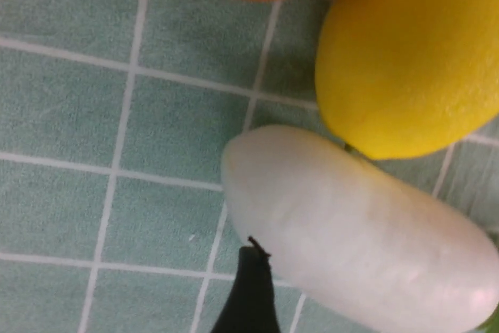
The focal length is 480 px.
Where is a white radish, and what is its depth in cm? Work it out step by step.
Position in the image: (331, 220)
Edge pixels: (221, 166), (491, 313)
Span in pixels = sqrt((491 - 221)^2 + (313 - 166)^2) = 307 px
True span ≈ 9.4 cm
Depth = focal length * true span / span in pixels = 480 * 9.4 / 307 = 14.7 cm
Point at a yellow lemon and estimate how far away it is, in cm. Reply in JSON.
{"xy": [422, 65], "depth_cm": 13.9}
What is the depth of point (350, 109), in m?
0.156
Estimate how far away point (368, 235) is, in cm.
16.0
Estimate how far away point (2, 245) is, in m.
0.190
